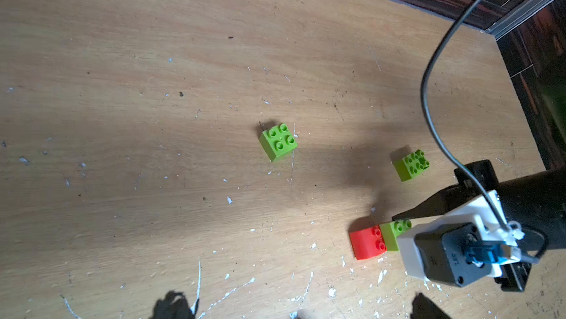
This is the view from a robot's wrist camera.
> What does the red plastic brick measure across?
3.9 centimeters
> How far is the red plastic brick from where the picture was taken?
28.4 centimeters
